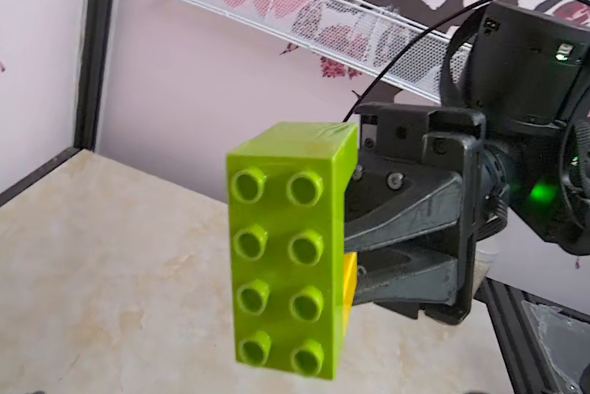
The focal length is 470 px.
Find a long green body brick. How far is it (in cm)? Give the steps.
Location: (291, 167)
Edge pixels: (231, 243), (343, 251)
Span in the image = sqrt((343 - 231)**2 + (251 - 243)**2) = 112 px
True span ~ 3.1 cm
Distance from the camera = focal length * true span / span in the image = 470 * 3.1 / 112 = 13.0 cm
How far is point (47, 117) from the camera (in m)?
0.764
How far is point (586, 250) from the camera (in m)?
0.281
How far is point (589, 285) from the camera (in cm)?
75.2
